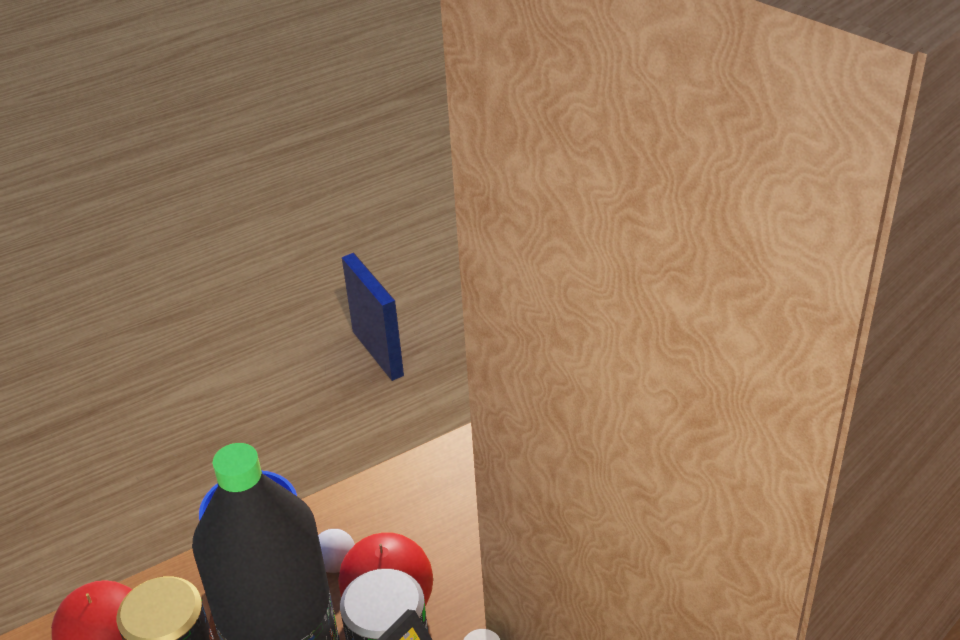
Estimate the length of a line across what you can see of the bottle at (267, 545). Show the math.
Physical size ≈ 8.6 cm
Endpoints: (195, 560), (318, 535)
Size in pixels = √((318 − 195)² + (560 − 535)²) = 126 px
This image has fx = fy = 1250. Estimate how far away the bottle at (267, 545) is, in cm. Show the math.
Depth = focal length × physical size / size in pixels = 1250 × 8.6 / 126 = 85.3 cm
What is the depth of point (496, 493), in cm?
89.4
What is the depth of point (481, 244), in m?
0.75
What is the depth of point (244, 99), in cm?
365.8
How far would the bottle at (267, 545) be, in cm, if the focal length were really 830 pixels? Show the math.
Depth = focal length × physical size / size in pixels = 830 × 8.6 / 126 = 56.7 cm
